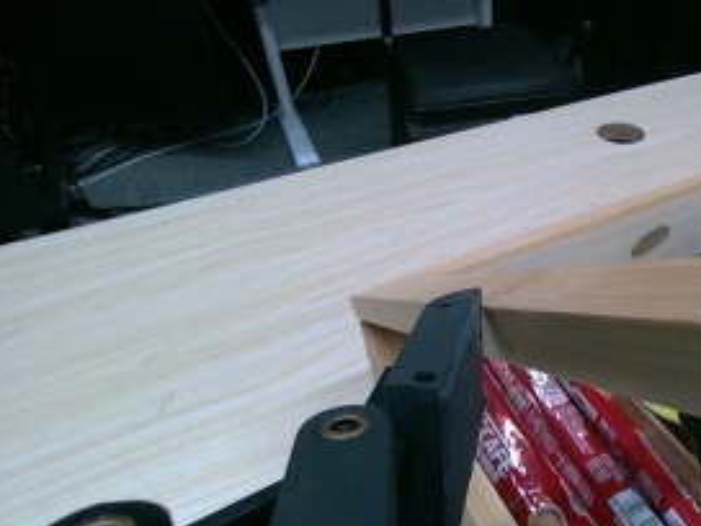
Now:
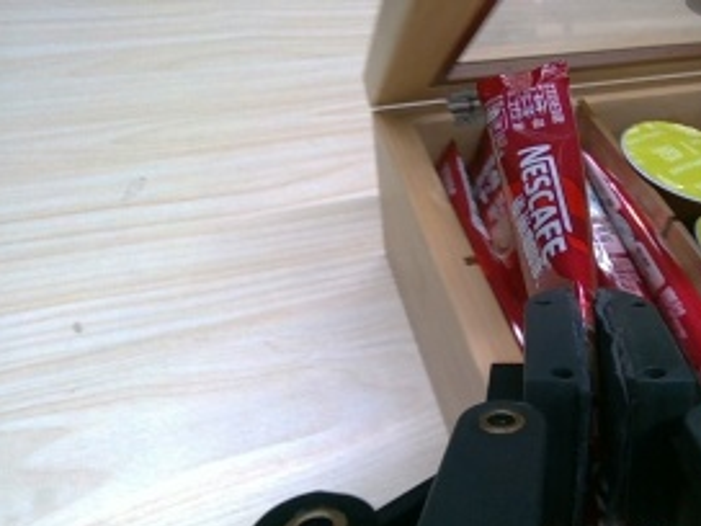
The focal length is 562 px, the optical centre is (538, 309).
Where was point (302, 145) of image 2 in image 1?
[299, 334]
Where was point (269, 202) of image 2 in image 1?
[280, 391]
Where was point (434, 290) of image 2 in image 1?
hidden
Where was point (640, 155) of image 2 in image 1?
hidden
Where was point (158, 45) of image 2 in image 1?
[163, 266]
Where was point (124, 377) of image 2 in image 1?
out of view
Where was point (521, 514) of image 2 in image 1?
on the gripper
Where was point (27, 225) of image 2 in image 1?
[84, 454]
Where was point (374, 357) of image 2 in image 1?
hidden
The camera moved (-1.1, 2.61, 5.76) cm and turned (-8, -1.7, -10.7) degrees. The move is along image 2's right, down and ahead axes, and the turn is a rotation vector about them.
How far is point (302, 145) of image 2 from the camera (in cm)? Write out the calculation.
Match in image 1: (299, 334)
Lens distortion: small
Corrected for the turn = (299, 334) rotated by (8, 1.7, 10.7) degrees = (323, 213)
Disparity in y = 213 - 145 = 68 px
Pixels from centre = 213 - 309 = -96 px
Depth = (focal length * move down - pixels from centre * move ahead) / disparity = (562 * 2.61 - (-96) * 5.76) / 68 = (1466.82 - (-552.96)) / 68 = 2019.78 / 68 = 29.7 cm
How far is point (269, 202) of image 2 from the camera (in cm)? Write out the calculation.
Match in image 1: (280, 391)
Lens distortion: small
Corrected for the turn = (280, 391) rotated by (8, 1.7, 10.7) degrees = (298, 265)
Disparity in y = 265 - 202 = 63 px
Pixels from centre = 265 - 309 = -44 px
Depth = (focal length * move down - pixels from centre * move ahead) / disparity = (562 * 2.61 - (-44) * 5.76) / 63 = (1466.82 - (-253.44)) / 63 = 1720.26 / 63 = 27.3 cm
